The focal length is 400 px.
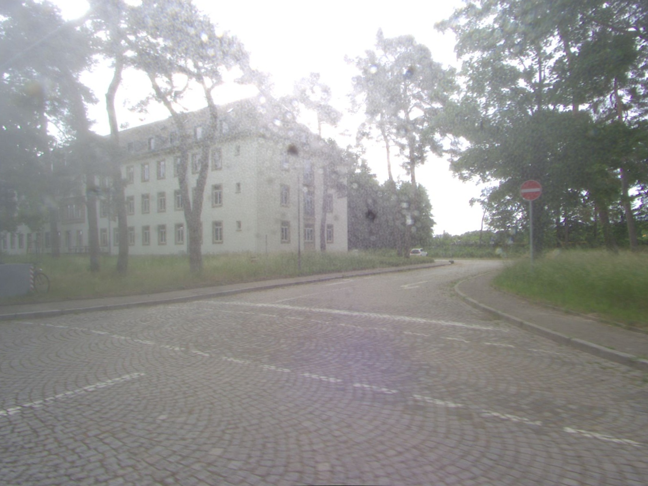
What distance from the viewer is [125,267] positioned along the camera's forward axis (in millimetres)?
19256

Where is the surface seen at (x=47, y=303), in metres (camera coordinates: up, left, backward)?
(-1.63, 7.76, -11.43)

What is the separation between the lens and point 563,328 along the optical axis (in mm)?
7102

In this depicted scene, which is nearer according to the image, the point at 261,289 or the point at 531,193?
the point at 531,193

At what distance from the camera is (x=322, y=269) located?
22.5 m

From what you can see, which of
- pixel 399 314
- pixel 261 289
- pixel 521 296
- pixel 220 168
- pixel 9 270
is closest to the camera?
pixel 399 314

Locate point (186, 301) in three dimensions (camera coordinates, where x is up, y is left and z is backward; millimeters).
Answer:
(-1750, 4295, -12572)

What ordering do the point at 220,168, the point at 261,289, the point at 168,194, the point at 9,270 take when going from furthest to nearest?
1. the point at 168,194
2. the point at 220,168
3. the point at 261,289
4. the point at 9,270

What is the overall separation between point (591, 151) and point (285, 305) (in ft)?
38.3

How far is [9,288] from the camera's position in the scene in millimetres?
11818

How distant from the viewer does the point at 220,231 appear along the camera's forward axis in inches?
1585

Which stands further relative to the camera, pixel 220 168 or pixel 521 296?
pixel 220 168

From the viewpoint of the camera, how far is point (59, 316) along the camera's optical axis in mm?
9595

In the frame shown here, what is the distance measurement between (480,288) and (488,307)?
4.73m

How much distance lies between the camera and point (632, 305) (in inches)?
286

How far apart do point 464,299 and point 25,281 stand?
13.1m

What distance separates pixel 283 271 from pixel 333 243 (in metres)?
28.3

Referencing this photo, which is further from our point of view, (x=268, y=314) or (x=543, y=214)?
(x=543, y=214)

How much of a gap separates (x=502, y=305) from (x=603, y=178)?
10189 mm

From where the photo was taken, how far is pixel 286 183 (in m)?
40.8

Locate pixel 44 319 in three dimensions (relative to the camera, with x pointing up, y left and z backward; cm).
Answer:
(-167, 632, -922)

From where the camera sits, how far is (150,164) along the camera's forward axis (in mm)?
46248

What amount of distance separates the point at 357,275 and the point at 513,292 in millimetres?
11098
